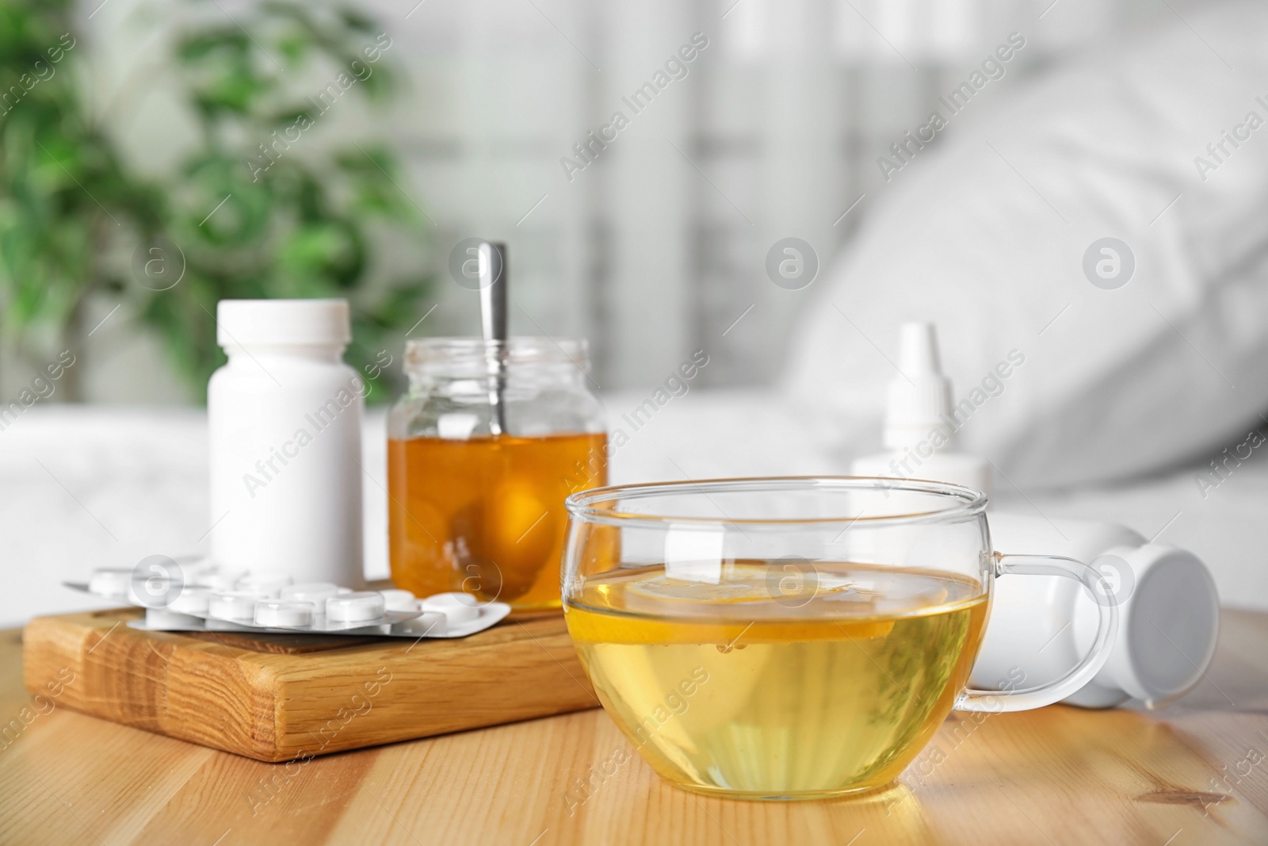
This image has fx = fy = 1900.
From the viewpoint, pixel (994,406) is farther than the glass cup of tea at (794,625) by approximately 35.6 centimetres.
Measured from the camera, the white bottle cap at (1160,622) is 51.6 centimetres away.
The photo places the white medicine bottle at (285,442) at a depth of 56.8 centimetres.
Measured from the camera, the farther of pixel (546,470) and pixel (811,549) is pixel (546,470).
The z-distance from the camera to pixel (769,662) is 42.4 centimetres.
